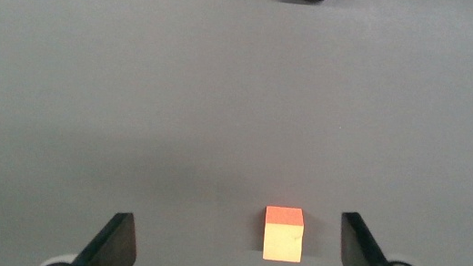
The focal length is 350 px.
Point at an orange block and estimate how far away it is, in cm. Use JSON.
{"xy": [285, 224], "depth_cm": 55.3}
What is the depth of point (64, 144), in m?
0.619
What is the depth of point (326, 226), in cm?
60.9
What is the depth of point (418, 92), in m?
0.567
